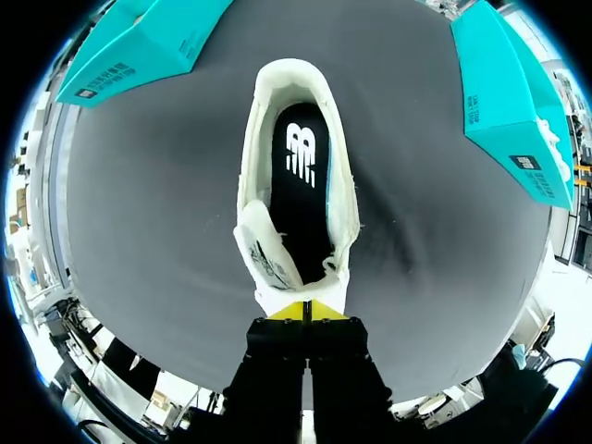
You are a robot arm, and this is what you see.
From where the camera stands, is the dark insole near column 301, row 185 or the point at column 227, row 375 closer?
the dark insole near column 301, row 185
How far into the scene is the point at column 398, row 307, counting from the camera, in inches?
10.1 inches
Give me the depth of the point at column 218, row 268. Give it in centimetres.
23.6 centimetres
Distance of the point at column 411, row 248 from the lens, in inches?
9.3 inches
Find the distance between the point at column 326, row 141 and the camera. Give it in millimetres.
163 millimetres
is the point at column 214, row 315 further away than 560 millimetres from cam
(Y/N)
N
